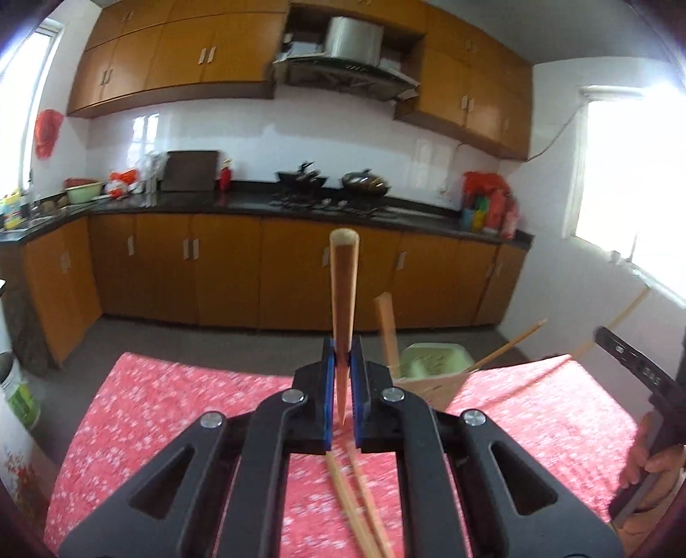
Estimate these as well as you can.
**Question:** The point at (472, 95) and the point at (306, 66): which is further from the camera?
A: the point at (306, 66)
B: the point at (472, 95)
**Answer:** B

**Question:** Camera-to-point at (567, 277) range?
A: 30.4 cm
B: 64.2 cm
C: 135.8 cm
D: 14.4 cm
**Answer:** C

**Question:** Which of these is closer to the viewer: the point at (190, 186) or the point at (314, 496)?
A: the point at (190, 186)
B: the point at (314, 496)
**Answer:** B

